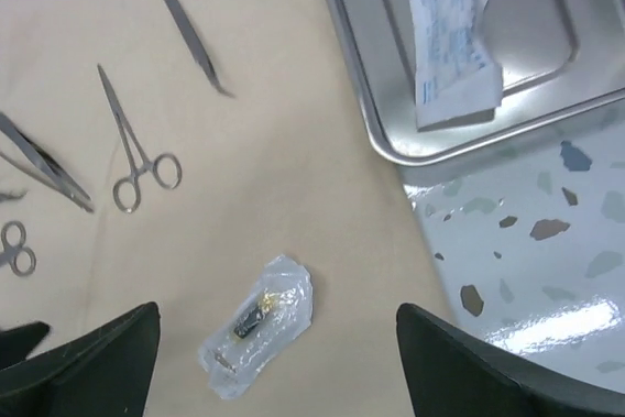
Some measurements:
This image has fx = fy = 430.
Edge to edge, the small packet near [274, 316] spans 4.4 cm.
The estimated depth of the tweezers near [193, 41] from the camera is 32.6 cm.
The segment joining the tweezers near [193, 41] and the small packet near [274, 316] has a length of 21.6 cm.
